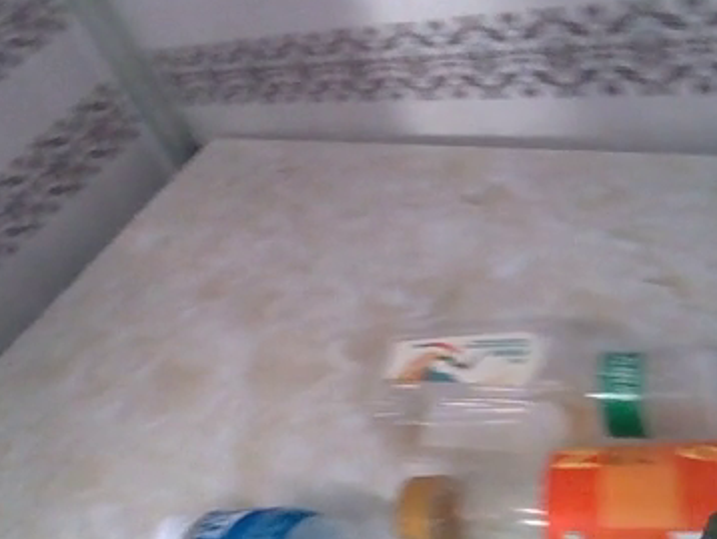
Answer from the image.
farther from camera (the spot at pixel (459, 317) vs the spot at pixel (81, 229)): The spot at pixel (81, 229).
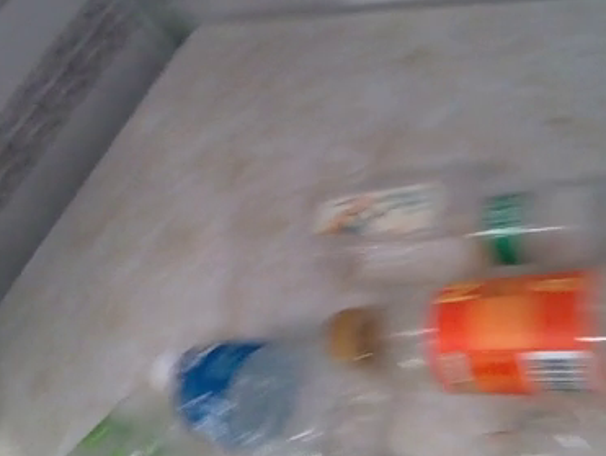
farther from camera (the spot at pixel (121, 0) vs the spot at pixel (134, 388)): The spot at pixel (121, 0).
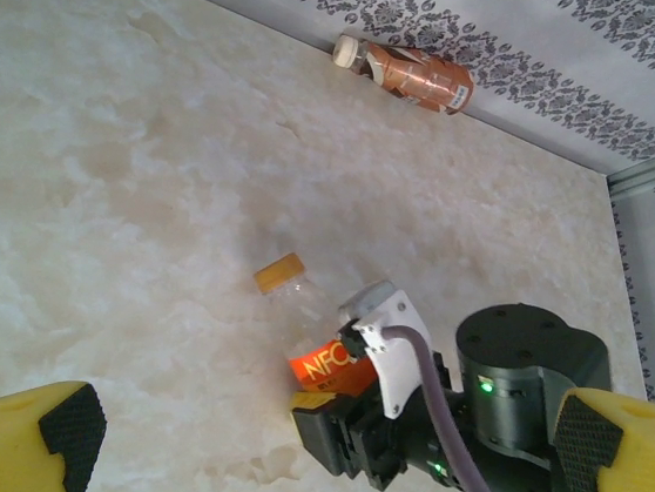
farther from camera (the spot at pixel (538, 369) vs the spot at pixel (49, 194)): The spot at pixel (49, 194).
